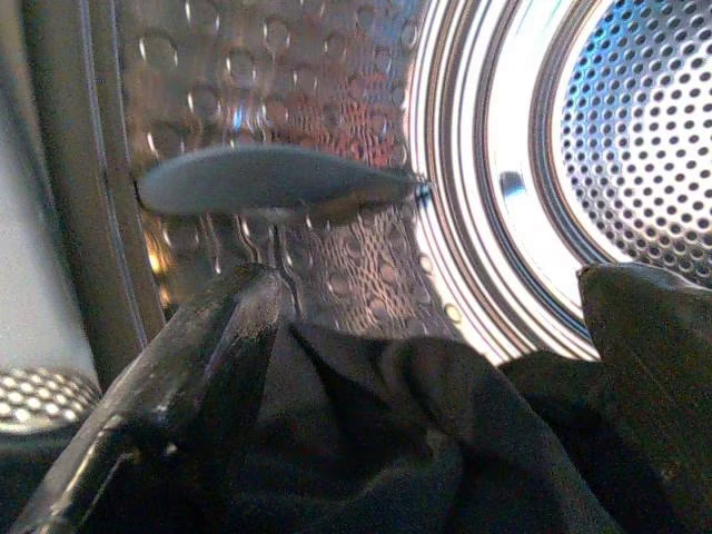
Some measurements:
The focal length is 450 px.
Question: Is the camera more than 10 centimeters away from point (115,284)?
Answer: Yes

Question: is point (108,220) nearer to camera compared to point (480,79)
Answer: Yes

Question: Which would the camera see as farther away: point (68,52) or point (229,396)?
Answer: point (68,52)

